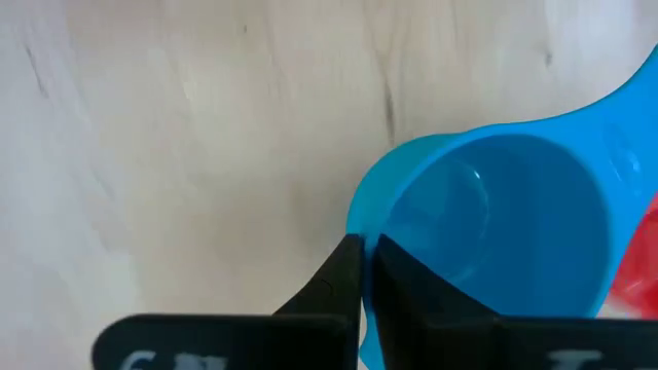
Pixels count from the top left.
How far is the unmarked light blue cup @ (494, 231) from where the picture was taken? [cm]
=> 15 cm.
Given 4.3 cm, is the surface at (350, 256) nearer the camera than that? Write 1 for yes and 0 for no.
=> 0
What's the distance to the surface at (255, 187) from the camera position? [cm]
=> 17 cm.
I'd like the distance from the camera to the surface at (431, 125). [cm]
=> 17 cm.
From the camera, how far is the surface at (588, 127)? [cm]
=> 11 cm.
